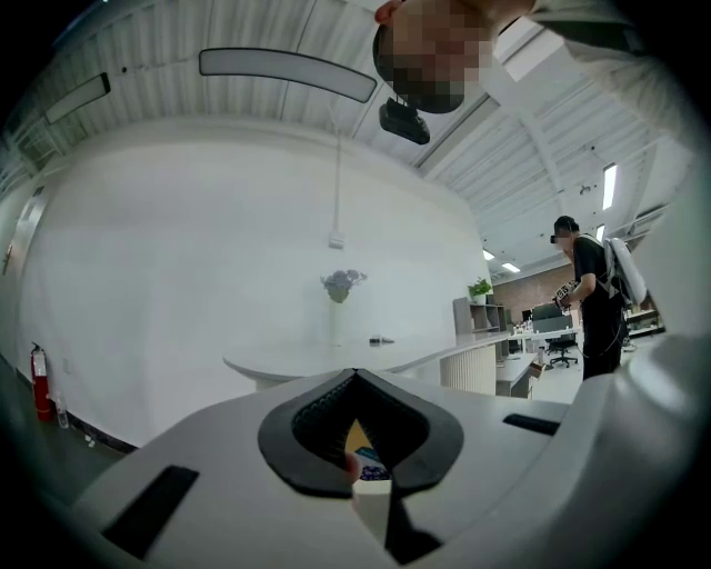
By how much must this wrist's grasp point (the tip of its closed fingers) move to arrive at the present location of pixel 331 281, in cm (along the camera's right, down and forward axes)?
(-10.8, -6.8, 57.4)

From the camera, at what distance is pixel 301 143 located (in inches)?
43.26

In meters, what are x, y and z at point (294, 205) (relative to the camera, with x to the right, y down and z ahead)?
(-0.374, -0.493, 0.938)

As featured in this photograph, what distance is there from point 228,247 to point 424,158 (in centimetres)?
210.7

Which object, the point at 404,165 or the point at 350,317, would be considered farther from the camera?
the point at 404,165

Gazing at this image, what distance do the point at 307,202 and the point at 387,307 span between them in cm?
82.8

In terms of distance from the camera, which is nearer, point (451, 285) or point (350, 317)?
point (350, 317)

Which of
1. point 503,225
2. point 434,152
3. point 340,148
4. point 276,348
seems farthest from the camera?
point 503,225

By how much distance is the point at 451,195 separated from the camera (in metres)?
1.915

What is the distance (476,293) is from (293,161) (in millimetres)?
1953

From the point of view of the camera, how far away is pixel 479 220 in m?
2.583

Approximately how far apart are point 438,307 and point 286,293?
1.073m

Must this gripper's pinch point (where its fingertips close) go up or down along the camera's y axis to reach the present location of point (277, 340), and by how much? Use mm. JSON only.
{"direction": "down", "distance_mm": 207}

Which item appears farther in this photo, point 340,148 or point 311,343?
point 340,148

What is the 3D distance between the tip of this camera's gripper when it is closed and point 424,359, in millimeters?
304

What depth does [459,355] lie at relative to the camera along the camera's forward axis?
2.187 ft

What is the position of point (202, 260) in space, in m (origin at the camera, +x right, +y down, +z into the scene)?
(-0.757, -0.122, 0.655)

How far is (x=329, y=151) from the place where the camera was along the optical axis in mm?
1192

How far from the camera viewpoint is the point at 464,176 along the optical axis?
173.5 cm

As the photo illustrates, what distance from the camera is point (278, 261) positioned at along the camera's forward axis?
81.7 centimetres

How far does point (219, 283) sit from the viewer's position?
671 mm

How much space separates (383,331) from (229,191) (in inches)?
49.32

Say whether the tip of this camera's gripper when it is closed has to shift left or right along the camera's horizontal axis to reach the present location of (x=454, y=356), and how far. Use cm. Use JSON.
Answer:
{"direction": "right", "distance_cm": 45.5}

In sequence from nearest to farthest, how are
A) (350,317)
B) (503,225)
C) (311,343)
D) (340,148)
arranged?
(311,343)
(350,317)
(340,148)
(503,225)

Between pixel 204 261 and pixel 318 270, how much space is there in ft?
1.939

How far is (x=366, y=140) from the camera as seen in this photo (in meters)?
1.425

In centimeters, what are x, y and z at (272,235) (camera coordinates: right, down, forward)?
(-45.3, -27.4, 83.9)
